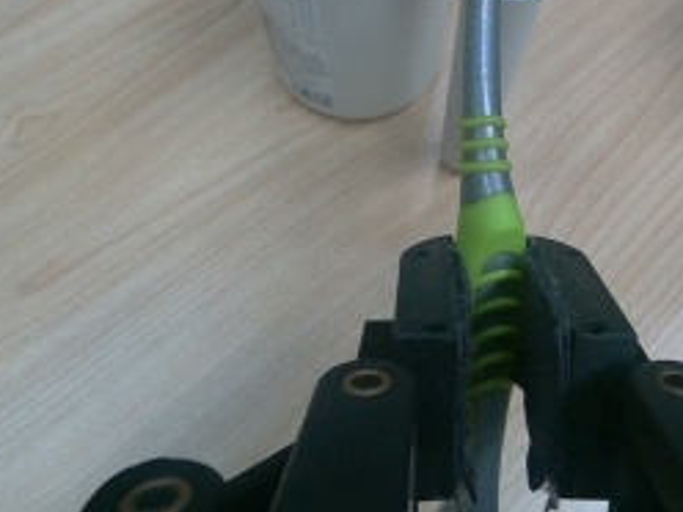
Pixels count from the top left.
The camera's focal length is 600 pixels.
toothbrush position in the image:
(x=483, y=105)
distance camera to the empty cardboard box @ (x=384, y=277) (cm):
Not in this picture.
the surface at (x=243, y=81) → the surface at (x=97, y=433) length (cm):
14.8
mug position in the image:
(x=348, y=23)
